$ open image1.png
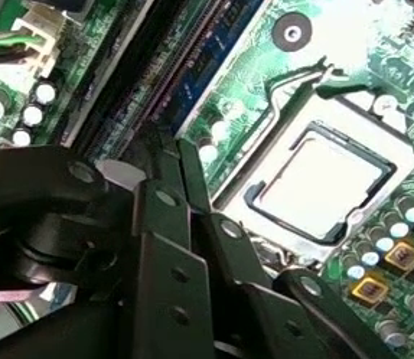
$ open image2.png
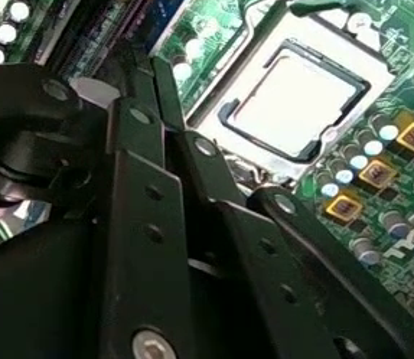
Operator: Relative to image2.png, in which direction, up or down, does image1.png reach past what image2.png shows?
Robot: up
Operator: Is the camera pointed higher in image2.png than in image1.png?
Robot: no
